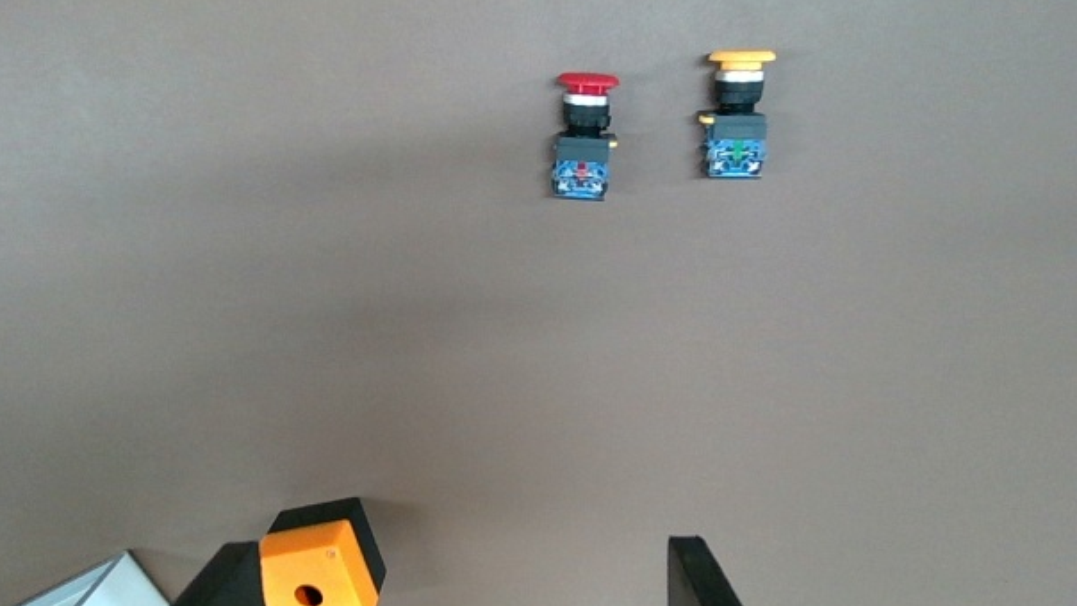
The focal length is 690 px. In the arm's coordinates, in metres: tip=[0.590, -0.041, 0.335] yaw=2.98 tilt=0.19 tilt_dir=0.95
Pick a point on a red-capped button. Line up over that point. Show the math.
Red-capped button: pixel (580, 82)
Spot straight below the gripper: (530, 250)
Gap right in the picture ≈ 0.032 m
Gap up in the picture ≈ 0.112 m
Picture right, in the arm's axes = (cos(yaw), sin(yaw)) = (cos(2.98), sin(2.98)) = (-0.987, 0.161)
Picture up, in the arm's axes = (-sin(yaw), cos(yaw)) = (-0.161, -0.987)
Move = gap right × picture right + gap up × picture up = 0.032 × (-0.987, 0.161) + 0.112 × (-0.161, -0.987) = (-0.050, -0.105) m
Goal = tip + move = (0.590, -0.041) + (-0.050, -0.105) = (0.540, -0.146) m
Distance to move = √((-0.050)² + (-0.105)²) = 0.116 m
Lined up before the move (within 0.02 m)? 0.116 ≥ 0.02, so no
